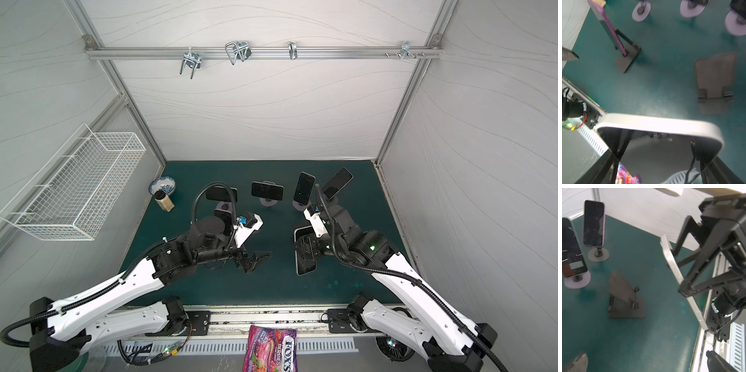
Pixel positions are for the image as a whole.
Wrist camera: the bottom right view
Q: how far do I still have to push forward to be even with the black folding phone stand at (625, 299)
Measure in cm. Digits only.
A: 19.5
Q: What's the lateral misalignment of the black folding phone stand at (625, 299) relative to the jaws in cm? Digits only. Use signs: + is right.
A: -4.9
